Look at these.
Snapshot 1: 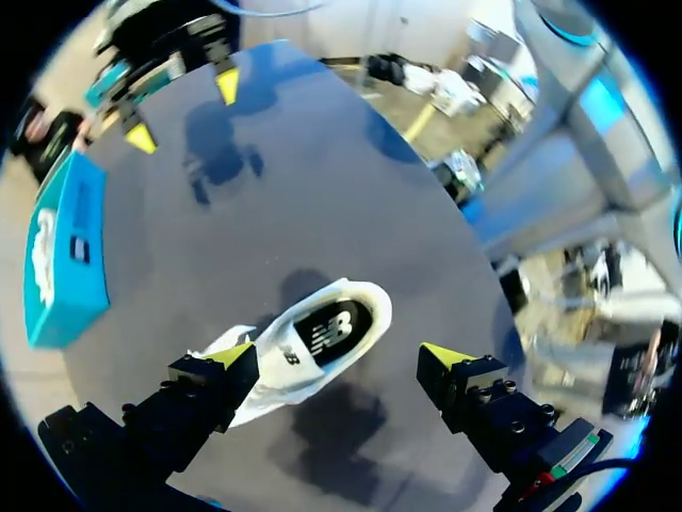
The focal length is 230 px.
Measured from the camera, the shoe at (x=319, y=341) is 9.4 inches away.
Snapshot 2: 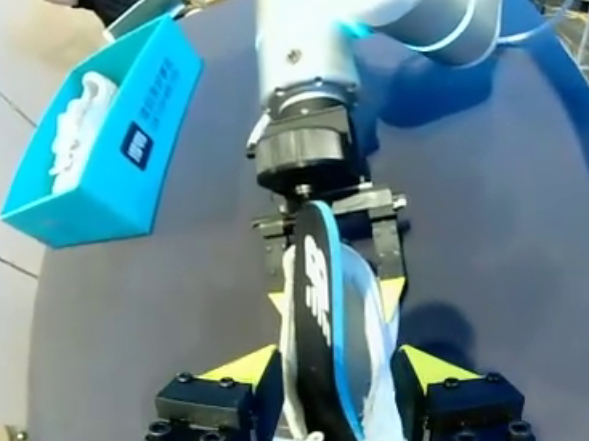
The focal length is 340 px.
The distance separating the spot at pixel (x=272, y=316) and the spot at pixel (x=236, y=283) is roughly 2.4 inches.
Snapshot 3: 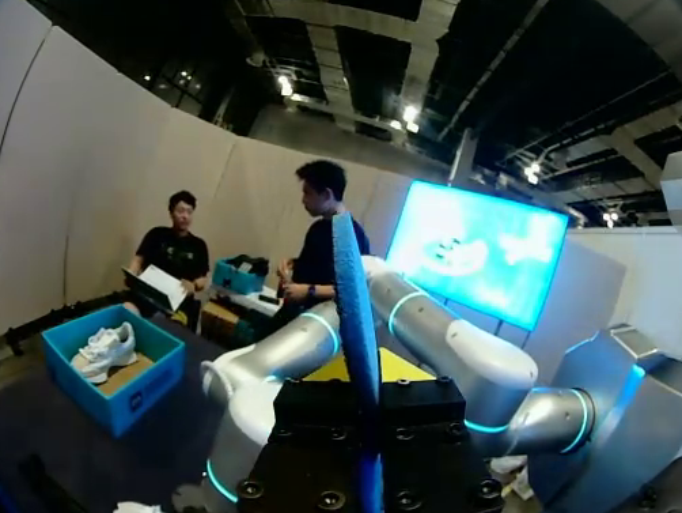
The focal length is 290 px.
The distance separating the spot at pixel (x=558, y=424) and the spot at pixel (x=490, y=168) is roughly 276.3 inches.
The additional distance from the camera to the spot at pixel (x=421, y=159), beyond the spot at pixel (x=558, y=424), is 247.5 inches.
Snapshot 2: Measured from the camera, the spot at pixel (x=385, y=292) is 10.0 inches away.
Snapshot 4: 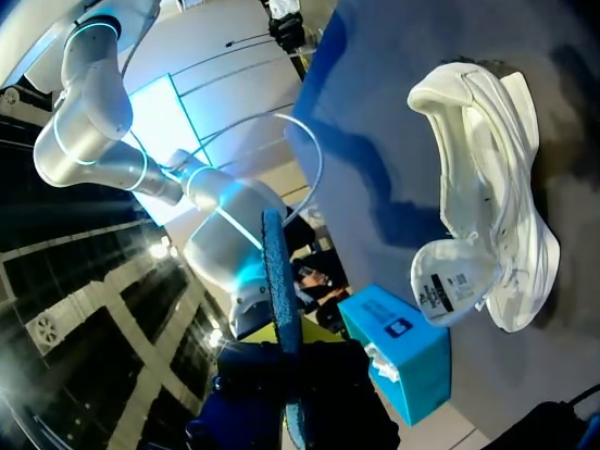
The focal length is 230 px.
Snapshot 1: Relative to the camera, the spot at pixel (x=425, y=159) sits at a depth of 53.1 inches.
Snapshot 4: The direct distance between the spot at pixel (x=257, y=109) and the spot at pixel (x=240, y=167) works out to 23.7 inches.
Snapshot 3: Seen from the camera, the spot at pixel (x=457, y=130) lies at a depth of 219.6 inches.
